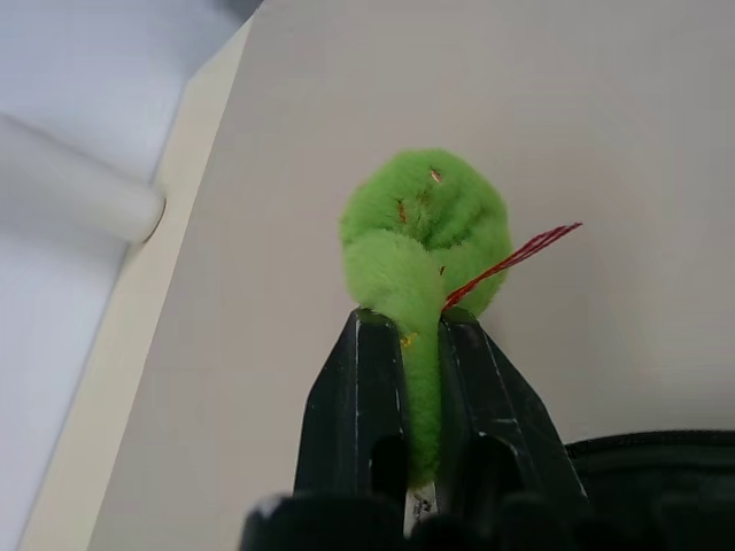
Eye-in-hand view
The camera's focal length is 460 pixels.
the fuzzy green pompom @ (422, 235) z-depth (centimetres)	10
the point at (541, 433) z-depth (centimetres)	6
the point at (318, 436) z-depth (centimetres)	6
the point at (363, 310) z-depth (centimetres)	8
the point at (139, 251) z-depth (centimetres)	62
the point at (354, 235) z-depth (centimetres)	10
